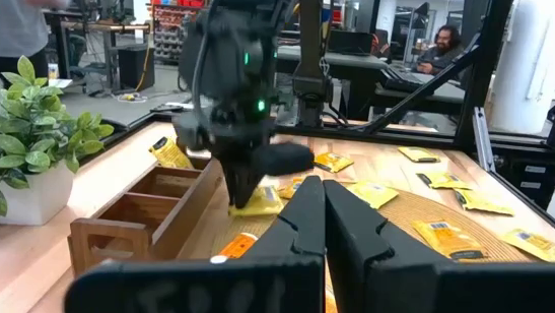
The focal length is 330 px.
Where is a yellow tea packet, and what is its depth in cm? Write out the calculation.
Position in the image: (375, 193)
Endpoints: (354, 184), (387, 201)
Span in pixels = √((387 − 354)² + (201 − 184)²) = 37 px
Physical span ≈ 6.3 cm
Distance = focal length × physical span ÷ span in pixels = 330 × 6.3 ÷ 37 = 56.2 cm
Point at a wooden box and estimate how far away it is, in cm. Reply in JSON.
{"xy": [138, 230], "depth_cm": 29.9}
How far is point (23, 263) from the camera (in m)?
0.352
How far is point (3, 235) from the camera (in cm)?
38.9
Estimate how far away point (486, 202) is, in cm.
55.3
